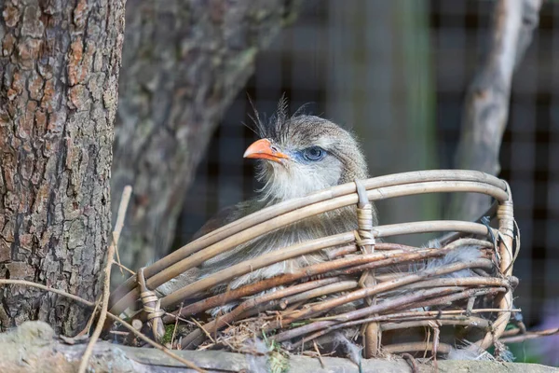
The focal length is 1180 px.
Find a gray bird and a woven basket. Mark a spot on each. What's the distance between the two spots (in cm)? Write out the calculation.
Gray bird: at (286, 179), depth ≈ 120.2 cm
Woven basket: at (350, 276), depth ≈ 100.7 cm
Gap in the image plane ≈ 9.9 cm
Depth gap = 120.2 - 100.7 = 19.5 cm
Total distance = sqrt(gap in the image plane^2 + depth gap^2) = sqrt(9.9^2 + 19.5^2) = 21.9 cm
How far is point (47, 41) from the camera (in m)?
0.95
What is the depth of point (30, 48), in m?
0.95
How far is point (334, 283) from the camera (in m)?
1.00
